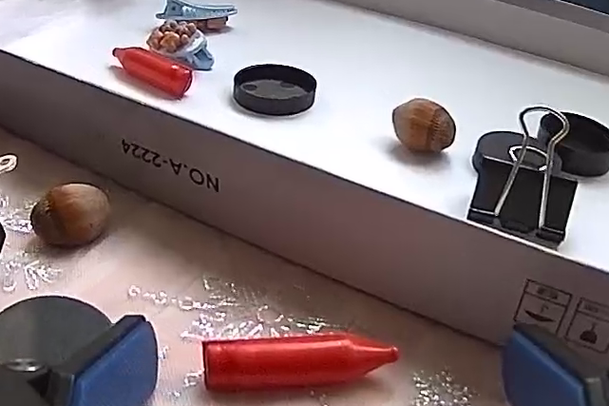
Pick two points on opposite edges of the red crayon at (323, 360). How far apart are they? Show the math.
Actual span ≈ 4.7 cm
Endpoints: (201, 369), (399, 355)
Span in the image = sqrt((399 - 201)^2 + (369 - 355)^2) = 198 px
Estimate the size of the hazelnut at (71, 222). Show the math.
Actual span ≈ 1.9 cm
Endpoints: (64, 183), (77, 249)
Span in the image = sqrt((77 - 64)^2 + (249 - 183)^2) = 67 px
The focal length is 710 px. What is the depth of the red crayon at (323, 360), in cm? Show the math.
Distance from the camera = focal length * actual span / span in the image = 710 * 4.7 / 198 = 16.9 cm
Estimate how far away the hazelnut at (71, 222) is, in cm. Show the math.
Distance from the camera = focal length * actual span / span in the image = 710 * 1.9 / 67 = 20.1 cm
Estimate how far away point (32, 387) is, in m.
0.08
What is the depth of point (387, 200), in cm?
17.6
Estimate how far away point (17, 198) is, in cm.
21.1
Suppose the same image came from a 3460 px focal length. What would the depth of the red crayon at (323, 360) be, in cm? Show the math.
Distance from the camera = focal length * actual span / span in the image = 3460 * 4.7 / 198 = 82.1 cm
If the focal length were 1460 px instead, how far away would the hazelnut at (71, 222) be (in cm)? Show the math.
Distance from the camera = focal length * actual span / span in the image = 1460 * 1.9 / 67 = 41.4 cm
